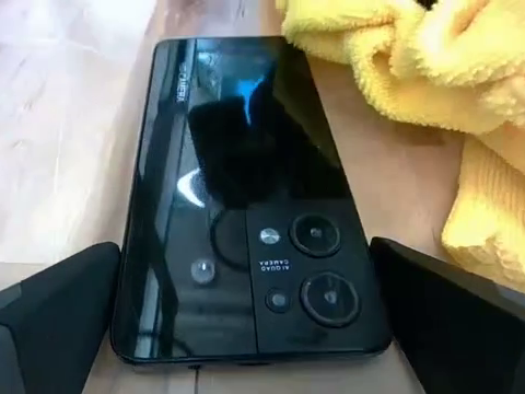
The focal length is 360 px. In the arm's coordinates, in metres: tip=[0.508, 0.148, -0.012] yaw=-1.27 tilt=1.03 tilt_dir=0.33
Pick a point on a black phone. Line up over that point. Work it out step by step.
Black phone: at (240, 197)
Spot straight below the gripper: (255, 257)
Gap right in the picture ≈ -0.004 m
Gap up in the picture ≈ 0.010 m
Picture right, in the arm's axes = (cos(yaw), sin(yaw)) = (cos(-1.27), sin(-1.27)) = (0.296, -0.955)
Picture up, in the arm's axes = (-sin(yaw), cos(yaw)) = (0.955, 0.296)
Move = gap right × picture right + gap up × picture up = -0.004 × (0.296, -0.955) + 0.010 × (0.955, 0.296) = (0.008, 0.007) m
New position = tip + move = (0.508, 0.148) + (0.008, 0.007) = (0.516, 0.155) m
Length of the move = √(0.008² + 0.007²) = 0.011 m
Lined up to begin with (within 0.02 m)? 0.011 < 0.02, so yes
